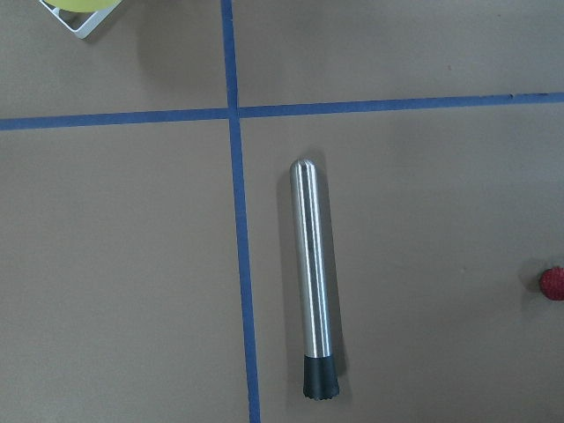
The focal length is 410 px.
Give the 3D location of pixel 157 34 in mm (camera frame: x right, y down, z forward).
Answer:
(-112, -160, 366)

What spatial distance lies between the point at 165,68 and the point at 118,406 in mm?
304

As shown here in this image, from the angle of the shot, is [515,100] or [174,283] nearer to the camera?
[174,283]

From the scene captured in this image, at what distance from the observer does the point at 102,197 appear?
0.36 m

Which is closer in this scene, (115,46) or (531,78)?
(115,46)

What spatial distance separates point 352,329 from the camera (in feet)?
1.24

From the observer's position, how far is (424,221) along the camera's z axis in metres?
0.38

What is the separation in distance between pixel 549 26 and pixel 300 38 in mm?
243

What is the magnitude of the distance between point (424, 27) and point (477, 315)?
0.28 meters

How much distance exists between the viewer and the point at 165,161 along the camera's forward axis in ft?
1.20

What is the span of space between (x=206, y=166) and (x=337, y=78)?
145mm

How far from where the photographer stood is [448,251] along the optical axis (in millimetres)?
386

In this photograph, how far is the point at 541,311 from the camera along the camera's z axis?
39.3cm

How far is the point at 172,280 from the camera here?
0.37 meters

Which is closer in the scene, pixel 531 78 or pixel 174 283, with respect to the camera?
pixel 174 283

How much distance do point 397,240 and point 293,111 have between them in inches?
6.03

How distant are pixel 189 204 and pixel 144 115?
0.290 ft

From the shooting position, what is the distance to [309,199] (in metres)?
0.36

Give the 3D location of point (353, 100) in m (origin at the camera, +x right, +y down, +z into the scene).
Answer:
(0.066, -0.105, 0.379)

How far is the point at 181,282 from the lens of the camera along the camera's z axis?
36.8 cm

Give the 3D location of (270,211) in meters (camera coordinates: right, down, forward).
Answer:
(-0.011, -0.003, 0.374)
